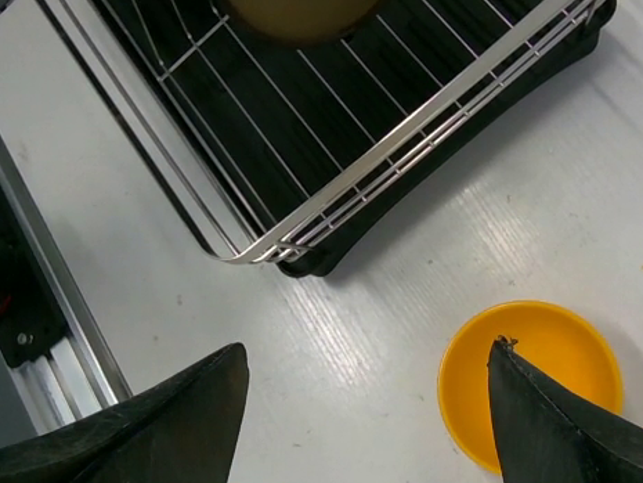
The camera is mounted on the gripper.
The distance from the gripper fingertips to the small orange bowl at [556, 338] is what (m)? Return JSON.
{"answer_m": 0.242}
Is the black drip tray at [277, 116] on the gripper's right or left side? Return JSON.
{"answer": "left"}
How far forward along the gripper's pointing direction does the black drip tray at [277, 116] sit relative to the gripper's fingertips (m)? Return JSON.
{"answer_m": 0.306}
